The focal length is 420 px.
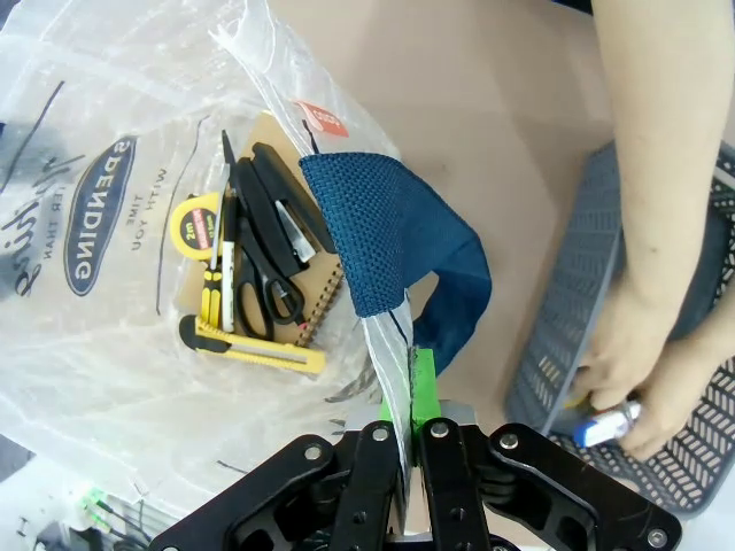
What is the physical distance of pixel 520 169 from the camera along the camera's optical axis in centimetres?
37.2

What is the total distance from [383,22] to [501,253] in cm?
26.0

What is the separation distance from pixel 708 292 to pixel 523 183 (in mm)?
233

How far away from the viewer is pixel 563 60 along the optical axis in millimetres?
359

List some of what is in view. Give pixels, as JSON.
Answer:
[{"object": "tape measure", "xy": [196, 224]}, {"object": "yellow cutter", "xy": [258, 348]}, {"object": "spiral notebook", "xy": [324, 281]}]

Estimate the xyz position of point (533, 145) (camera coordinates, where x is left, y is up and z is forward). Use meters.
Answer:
(-0.155, 0.134, 0.369)

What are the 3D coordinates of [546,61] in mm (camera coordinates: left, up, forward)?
(-177, 228, 360)

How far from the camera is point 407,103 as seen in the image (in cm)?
37.1

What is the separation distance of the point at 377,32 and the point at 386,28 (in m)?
0.011

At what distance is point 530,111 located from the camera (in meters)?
0.366

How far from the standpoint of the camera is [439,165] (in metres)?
0.375

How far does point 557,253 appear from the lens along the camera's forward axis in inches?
14.82

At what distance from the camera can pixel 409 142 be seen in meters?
0.375

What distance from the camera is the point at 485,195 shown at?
375 mm

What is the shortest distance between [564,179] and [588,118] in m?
0.074
